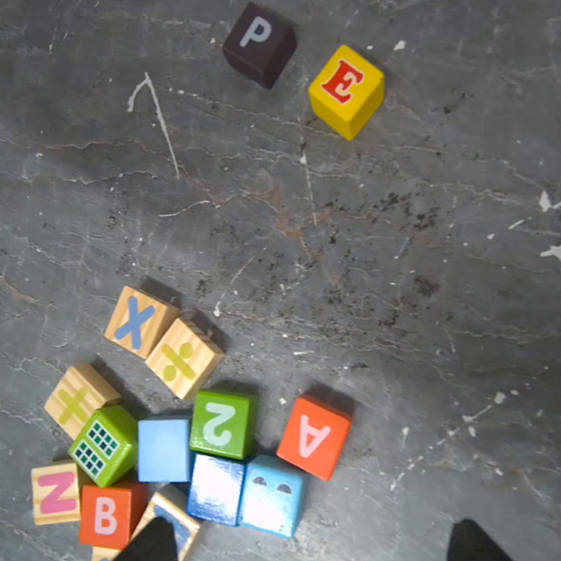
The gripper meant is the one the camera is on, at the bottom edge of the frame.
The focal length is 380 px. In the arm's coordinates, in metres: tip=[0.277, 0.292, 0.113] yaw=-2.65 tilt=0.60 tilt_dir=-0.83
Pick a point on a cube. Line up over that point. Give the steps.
Cube: pixel (271, 502)
Where the gripper would land: (352, 446)
Error right in the image ≈ -0.038 m
Error up in the image ≈ -0.023 m
Image right, in the arm's axes = (cos(yaw), sin(yaw)) = (cos(-2.65), sin(-2.65)) = (-0.882, -0.472)
Image up, in the arm's axes = (-sin(yaw), cos(yaw)) = (0.472, -0.882)
Move = error right × image right + error up × image up = -0.038 × (-0.882, -0.472) + (-0.023) × (0.472, -0.882) = (0.023, 0.038) m
Target = tip + move = (0.277, 0.292) + (0.023, 0.038) = (0.300, 0.330) m
Distance to move = √(0.023² + 0.038²) = 0.044 m
Lined up already (within 0.02 m)? 0.044 ≥ 0.02, so no
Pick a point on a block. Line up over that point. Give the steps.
Block: pixel (316, 434)
Where the gripper would land: (352, 446)
Error right in the image ≈ -0.016 m
Error up in the image ≈ 0.008 m
Image right, in the arm's axes = (cos(yaw), sin(yaw)) = (cos(-2.65), sin(-2.65)) = (-0.882, -0.472)
Image up, in the arm's axes = (-sin(yaw), cos(yaw)) = (0.472, -0.882)
Move = error right × image right + error up × image up = -0.016 × (-0.882, -0.472) + 0.008 × (0.472, -0.882) = (0.018, 0.000) m
Target = tip + move = (0.277, 0.292) + (0.018, 0.000) = (0.295, 0.292) m
Distance to move = √(0.018² + 0.000²) = 0.018 m
Lined up already (within 0.02 m)? 0.018 < 0.02, so yes
